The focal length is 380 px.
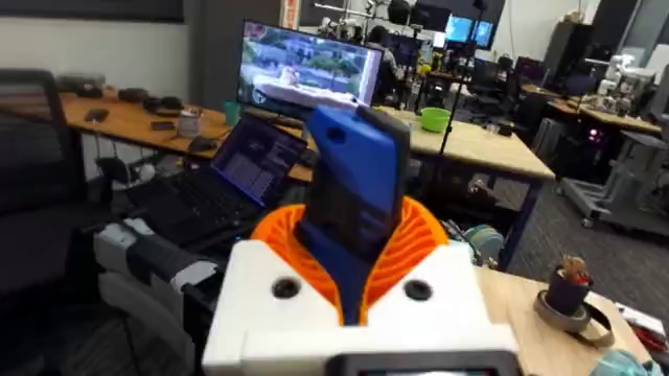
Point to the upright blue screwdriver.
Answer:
(355, 188)

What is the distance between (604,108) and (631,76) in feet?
1.49

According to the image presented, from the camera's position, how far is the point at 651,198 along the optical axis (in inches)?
127.24

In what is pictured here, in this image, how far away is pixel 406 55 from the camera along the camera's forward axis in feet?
13.91

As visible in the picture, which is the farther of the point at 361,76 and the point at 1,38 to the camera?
the point at 1,38

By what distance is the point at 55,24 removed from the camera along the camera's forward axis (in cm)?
177.5

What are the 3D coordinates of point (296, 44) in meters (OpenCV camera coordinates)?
(-0.160, -0.520, 1.437)

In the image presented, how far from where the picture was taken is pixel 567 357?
2.290 feet

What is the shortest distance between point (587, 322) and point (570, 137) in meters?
3.55

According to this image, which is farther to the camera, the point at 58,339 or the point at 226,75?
the point at 226,75

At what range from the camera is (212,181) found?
3.387 ft

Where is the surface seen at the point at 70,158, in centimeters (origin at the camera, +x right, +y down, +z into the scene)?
(-105.3, -9.5, 149.8)

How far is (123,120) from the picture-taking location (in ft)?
5.24

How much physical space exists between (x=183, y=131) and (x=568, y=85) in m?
4.68

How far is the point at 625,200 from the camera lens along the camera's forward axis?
10.102 ft

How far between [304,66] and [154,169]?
1.49 m

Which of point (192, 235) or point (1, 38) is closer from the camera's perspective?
point (192, 235)

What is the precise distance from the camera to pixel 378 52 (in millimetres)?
1349
